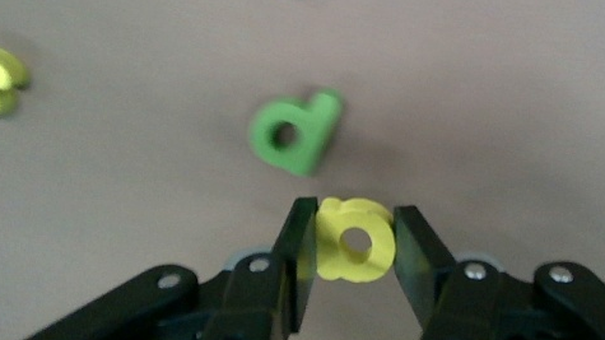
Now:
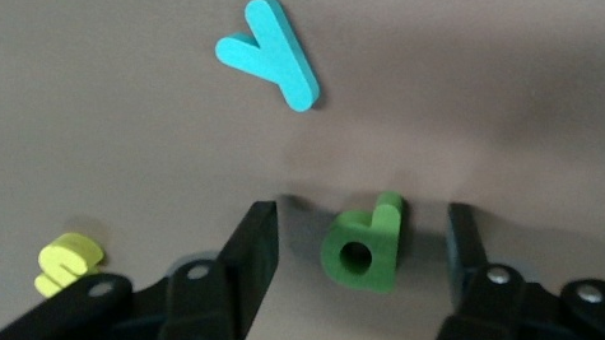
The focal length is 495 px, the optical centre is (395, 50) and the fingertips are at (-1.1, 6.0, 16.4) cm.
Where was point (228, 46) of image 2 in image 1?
out of view
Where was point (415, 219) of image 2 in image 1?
[349, 118]
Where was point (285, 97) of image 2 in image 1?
out of view
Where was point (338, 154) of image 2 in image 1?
[297, 41]
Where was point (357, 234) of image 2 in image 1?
[293, 117]
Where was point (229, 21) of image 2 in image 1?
out of view
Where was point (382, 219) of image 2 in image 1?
[320, 111]
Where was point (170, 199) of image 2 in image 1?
[120, 40]
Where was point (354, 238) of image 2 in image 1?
[289, 119]
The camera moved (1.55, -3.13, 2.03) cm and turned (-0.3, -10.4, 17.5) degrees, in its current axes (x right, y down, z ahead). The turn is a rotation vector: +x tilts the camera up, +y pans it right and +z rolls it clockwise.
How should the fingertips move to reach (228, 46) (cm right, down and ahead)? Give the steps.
In image 1: out of view, so can't triangulate
Estimated depth ≈ 14.5 cm
Right of the camera = (x - centre x) * depth / focal length = (228 - 395) * 14.5 / 495 = -4.9 cm
Down from the camera = (y - centre y) * depth / focal length = (46 - 50) * 14.5 / 495 = -0.1 cm
Offset = (right, down, depth) - fingertips = (-4.9, -0.1, 14.5) - (-1.1, 6.0, 16.4) = (-3.8, -6.1, -1.9) cm
Is that point where the fingertips would close? no
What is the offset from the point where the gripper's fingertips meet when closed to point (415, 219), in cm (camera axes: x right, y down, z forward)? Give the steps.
In image 1: (349, 118)
Lens distortion: small
Without the rotation = (349, 118) rotated by (0.3, 10.4, -17.5) degrees = (460, 113)
Disparity in y = 113 - 219 = -106 px
Pixels from centre = 113 - 50 = 63 px
Depth = (focal length * move down - pixels from centre * move ahead) / disparity = (495 * (-3.13) - 63 * 2.03) / (-106) = (-1549.35 - 127.89) / (-106) = -1677.24 / (-106) = 15.8 cm
Right of the camera = (x - centre x) * depth / focal length = (415 - 395) * 15.8 / 495 = 0.6 cm
Down from the camera = (y - centre y) * depth / focal length = (219 - 50) * 15.8 / 495 = 5.4 cm
Offset = (right, down, depth) - fingertips = (0.6, 5.4, 15.8) - (-1.1, 6.0, 16.4) = (1.7, -0.6, -0.6) cm
Is that point where the fingertips would close? yes
